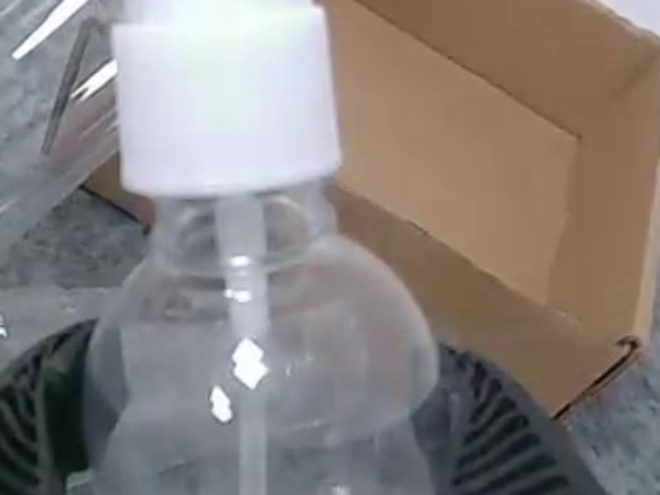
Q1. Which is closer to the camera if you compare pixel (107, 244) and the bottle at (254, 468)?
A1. Looks like the bottle at (254, 468).

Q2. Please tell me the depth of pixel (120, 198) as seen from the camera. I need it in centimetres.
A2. About 25.8cm from the camera.

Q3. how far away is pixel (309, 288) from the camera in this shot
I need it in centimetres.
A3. Roughly 11.0cm.

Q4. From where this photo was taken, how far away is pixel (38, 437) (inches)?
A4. Looks like 4.1in.

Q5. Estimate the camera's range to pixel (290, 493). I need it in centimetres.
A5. 10.8cm from the camera.

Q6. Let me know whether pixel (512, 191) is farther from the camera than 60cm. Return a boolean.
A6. False

